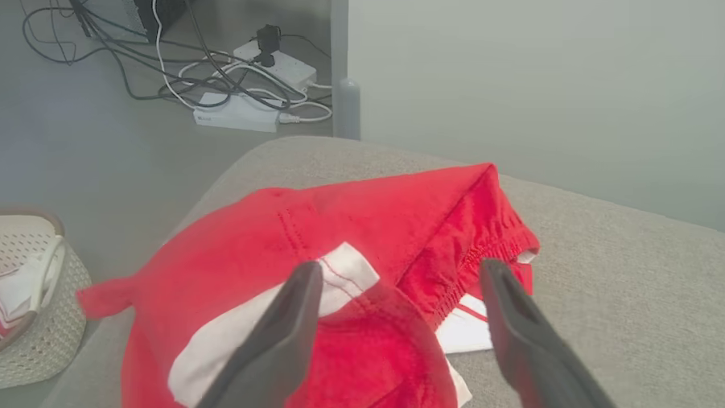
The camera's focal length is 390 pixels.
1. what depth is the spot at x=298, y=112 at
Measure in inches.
42.5 inches
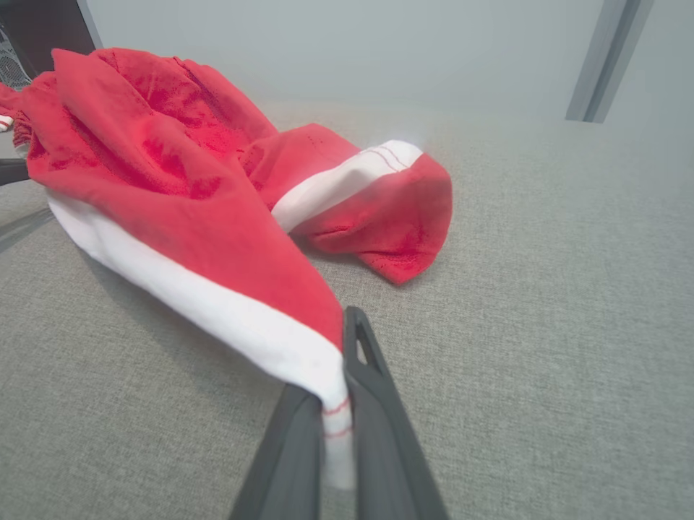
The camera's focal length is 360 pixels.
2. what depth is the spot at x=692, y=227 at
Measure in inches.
8.8 inches
